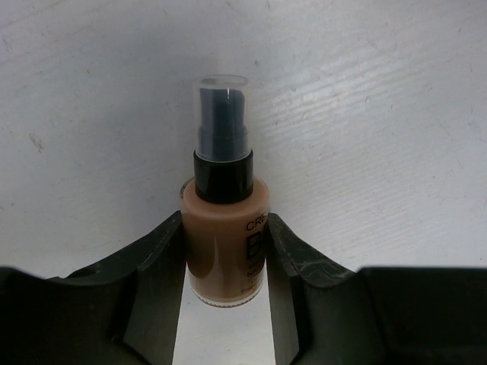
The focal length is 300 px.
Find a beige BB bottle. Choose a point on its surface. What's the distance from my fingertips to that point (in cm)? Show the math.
Where the fingertips would meet: at (226, 219), depth: about 14.9 cm
Beige BB bottle: at (225, 201), depth: about 11.1 cm
Ahead = object depth - fingertip depth = 11.1 - 14.9 = -3.8 cm
Right of the fingertips: about 0.1 cm
Down from the fingertips: about -1.1 cm
Straight-line distance = sqrt(ahead^2 + right^2 + down^2) = sqrt((-3.8)^2 + 0.1^2 + (-1.1)^2) = 4.0 cm
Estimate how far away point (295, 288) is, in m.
0.064
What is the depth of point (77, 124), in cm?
12.3
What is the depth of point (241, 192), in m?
0.112
